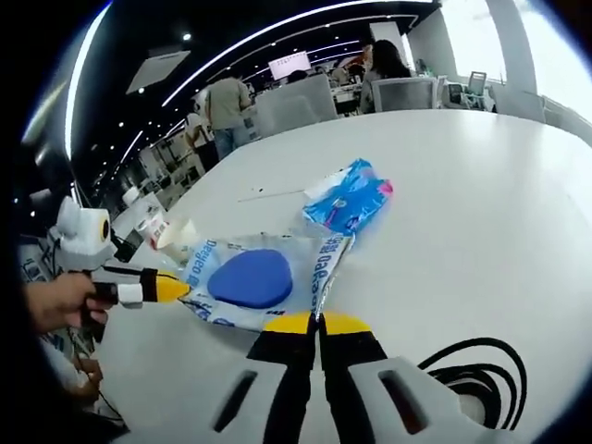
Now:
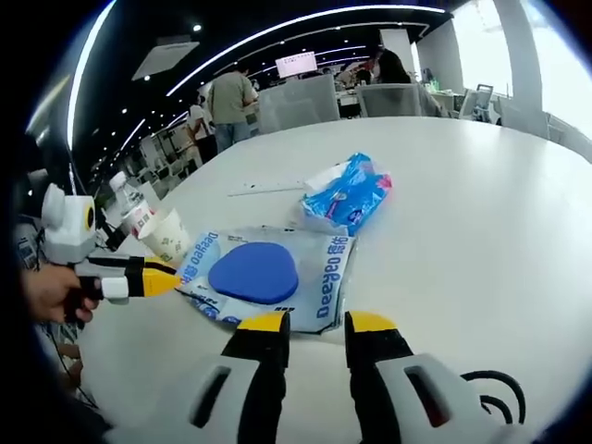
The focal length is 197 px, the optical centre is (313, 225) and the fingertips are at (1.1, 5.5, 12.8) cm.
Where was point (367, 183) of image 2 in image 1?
[368, 188]
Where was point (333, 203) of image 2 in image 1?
[332, 210]
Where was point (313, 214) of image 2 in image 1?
[312, 222]
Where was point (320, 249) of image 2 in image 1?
[314, 254]
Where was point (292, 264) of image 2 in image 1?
[288, 269]
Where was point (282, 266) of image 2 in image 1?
[277, 272]
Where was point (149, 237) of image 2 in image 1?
[169, 246]
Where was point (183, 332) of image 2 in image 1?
[185, 335]
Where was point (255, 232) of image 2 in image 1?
[254, 240]
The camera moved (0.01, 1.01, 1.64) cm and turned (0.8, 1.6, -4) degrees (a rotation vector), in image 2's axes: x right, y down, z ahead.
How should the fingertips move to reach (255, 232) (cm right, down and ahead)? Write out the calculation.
Same point in image 1: (254, 240)
Lens distortion: small
With the camera's turn undone = (254, 240) rotated by (-0.8, -1.6, 4) degrees = (247, 239)
Parallax in x = 247 - 255 = -8 px, too small to triangulate
Depth ~ 25.2 cm
Right of the camera ~ -7.6 cm
Down from the camera ~ 0.9 cm
From the fingertips = (right, down, depth) - fingertips = (-7.6, 0.9, 25.2) - (1.1, 5.5, 12.8) = (-8.7, -4.6, 12.4) cm
Would closing now pinch that exact spot? no
